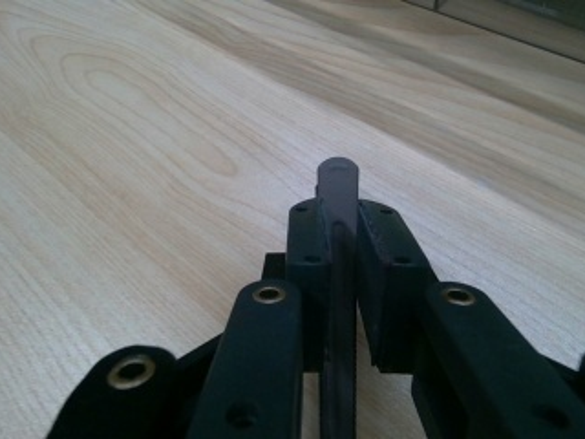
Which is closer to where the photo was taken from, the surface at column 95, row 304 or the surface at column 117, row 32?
The surface at column 95, row 304 is in front.
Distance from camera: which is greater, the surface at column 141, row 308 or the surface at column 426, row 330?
It's the surface at column 141, row 308.
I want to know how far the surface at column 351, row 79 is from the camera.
16.9 cm.
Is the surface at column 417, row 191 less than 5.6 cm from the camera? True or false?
false
